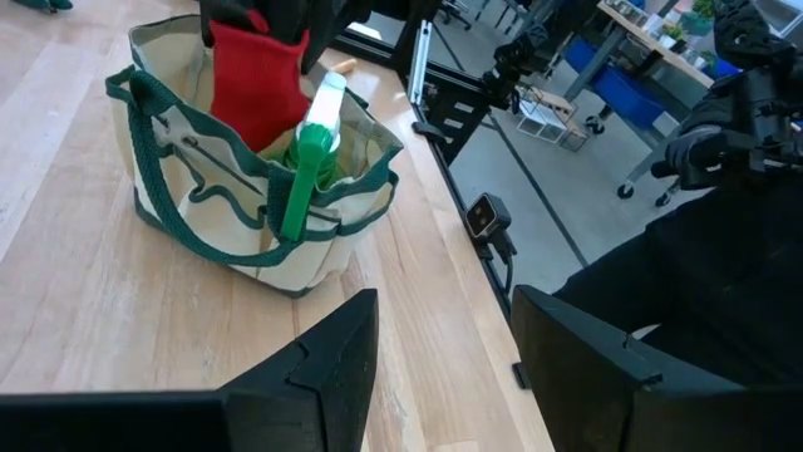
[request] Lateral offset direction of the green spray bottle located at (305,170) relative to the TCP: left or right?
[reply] Left.
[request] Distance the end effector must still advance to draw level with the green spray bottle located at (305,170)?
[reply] 10.8 cm.
